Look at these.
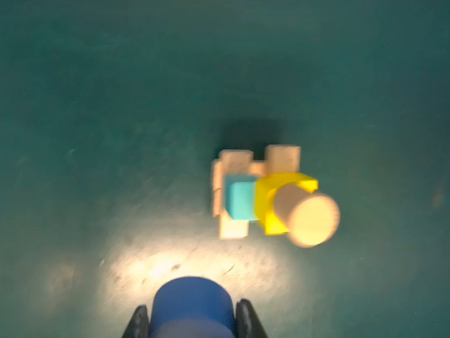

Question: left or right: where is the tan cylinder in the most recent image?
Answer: Right

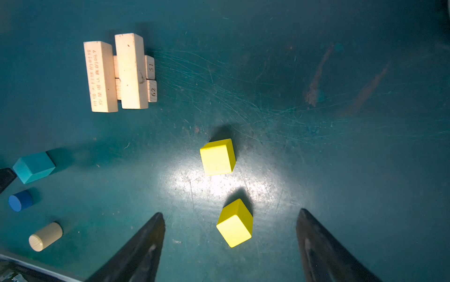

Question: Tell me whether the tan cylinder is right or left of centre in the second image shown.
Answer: Left

